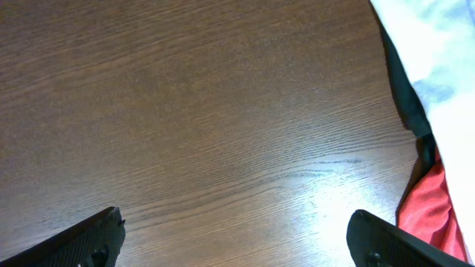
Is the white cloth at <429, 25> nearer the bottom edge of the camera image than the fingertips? no
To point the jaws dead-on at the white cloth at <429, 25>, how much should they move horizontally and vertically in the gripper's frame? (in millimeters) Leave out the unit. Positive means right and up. [181, 70]
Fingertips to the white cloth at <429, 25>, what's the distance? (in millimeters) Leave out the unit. 262
